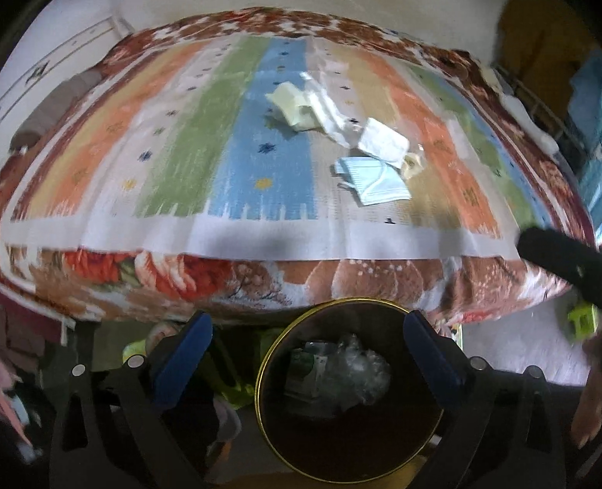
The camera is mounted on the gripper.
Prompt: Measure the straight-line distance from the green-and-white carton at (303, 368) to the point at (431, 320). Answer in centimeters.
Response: 25.1 centimeters

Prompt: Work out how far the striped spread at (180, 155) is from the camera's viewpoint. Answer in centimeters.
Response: 28.5 centimeters

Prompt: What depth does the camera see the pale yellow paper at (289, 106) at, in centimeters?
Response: 26.8 centimeters

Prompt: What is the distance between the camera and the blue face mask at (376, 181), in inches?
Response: 10.6 inches

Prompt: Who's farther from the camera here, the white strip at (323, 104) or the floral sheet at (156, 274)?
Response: the white strip

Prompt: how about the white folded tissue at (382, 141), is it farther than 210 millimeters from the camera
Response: yes

